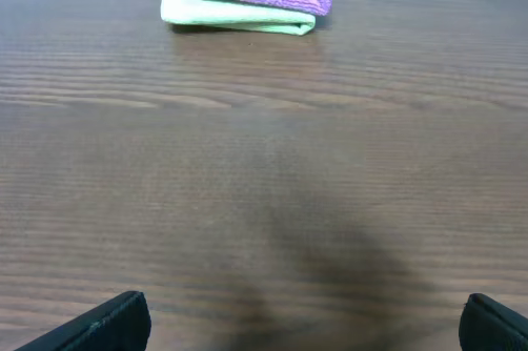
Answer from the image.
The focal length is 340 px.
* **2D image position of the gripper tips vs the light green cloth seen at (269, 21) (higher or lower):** Lower
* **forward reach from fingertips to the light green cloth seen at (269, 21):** 32.3 centimeters
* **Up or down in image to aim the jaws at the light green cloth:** Up
